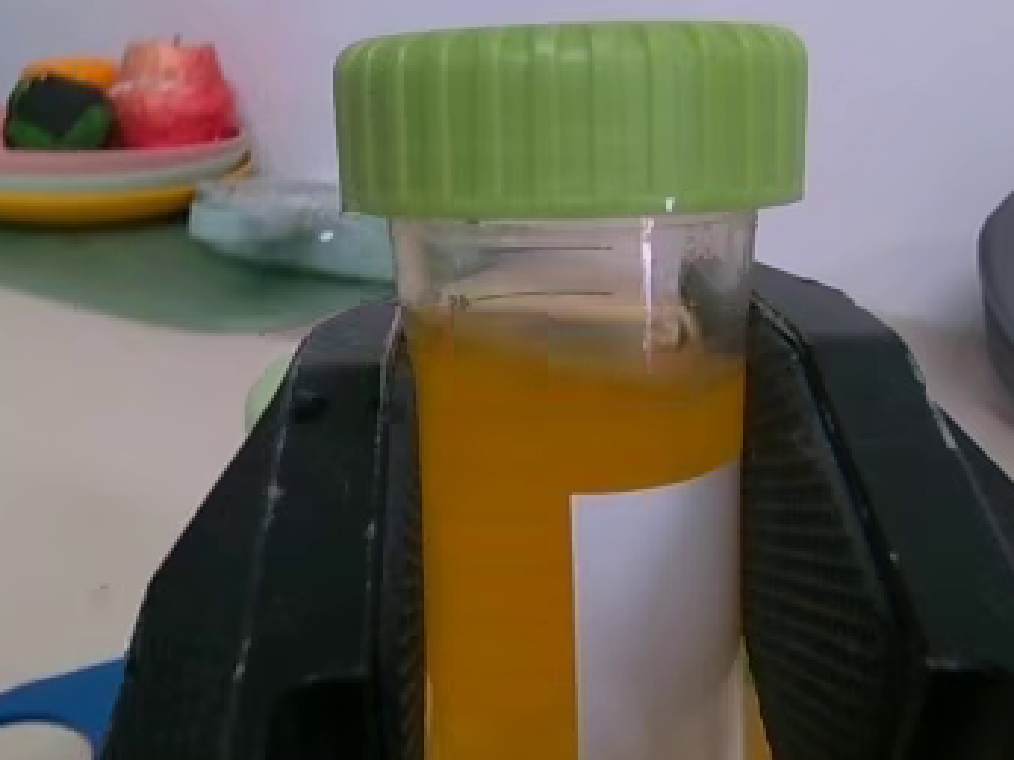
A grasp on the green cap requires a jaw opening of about 1.2 centimeters.
